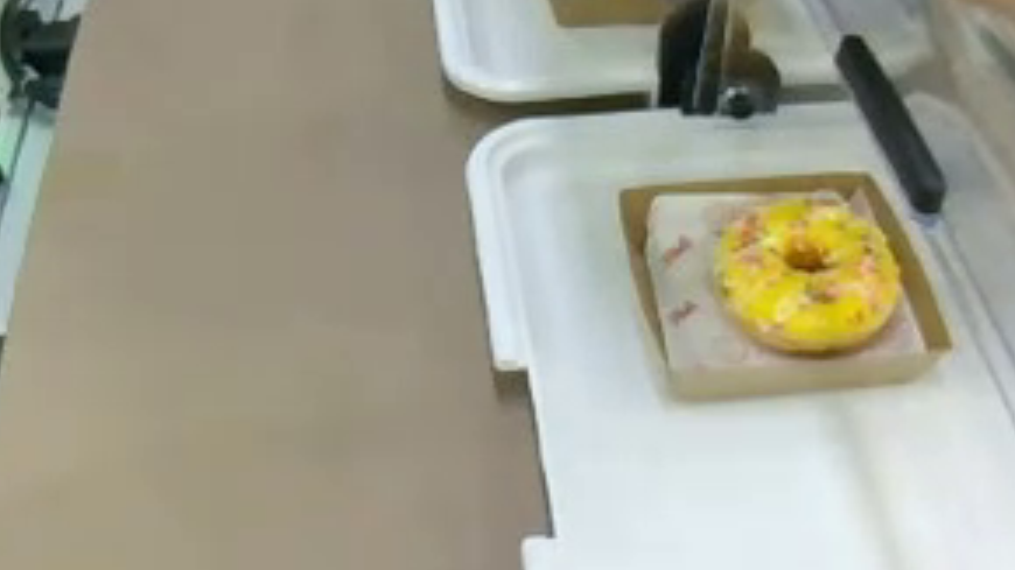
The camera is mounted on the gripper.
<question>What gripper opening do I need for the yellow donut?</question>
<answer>9.3cm</answer>
